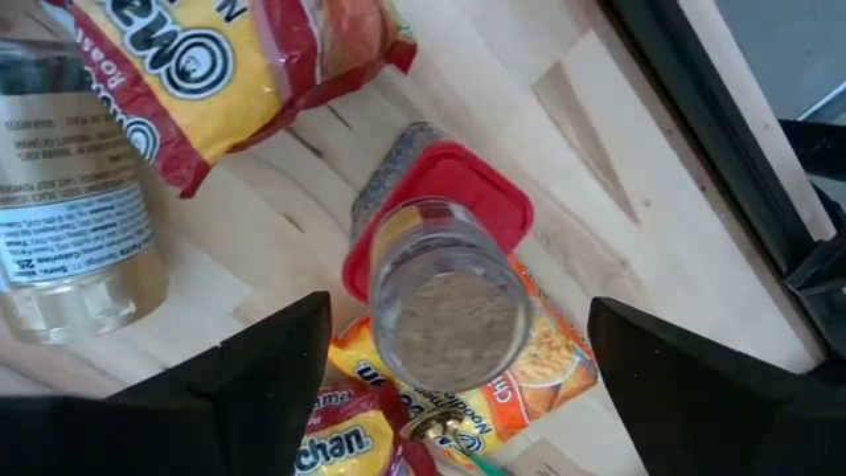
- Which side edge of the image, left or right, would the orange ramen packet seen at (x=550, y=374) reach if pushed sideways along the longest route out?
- Left
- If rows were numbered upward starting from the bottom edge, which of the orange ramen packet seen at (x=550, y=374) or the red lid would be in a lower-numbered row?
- The orange ramen packet
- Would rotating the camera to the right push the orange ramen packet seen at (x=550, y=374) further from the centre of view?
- No
